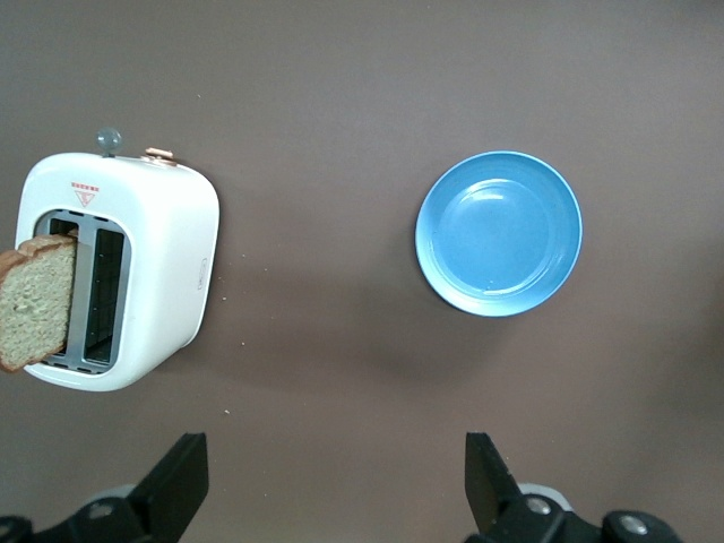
For a 30 cm opening, is the blue plate narrow enough? Answer yes or no.
yes

Depth-wise, the white toaster or the blue plate: which comes first?
the white toaster

Find the distance between the bread and the camera.
35.7 cm

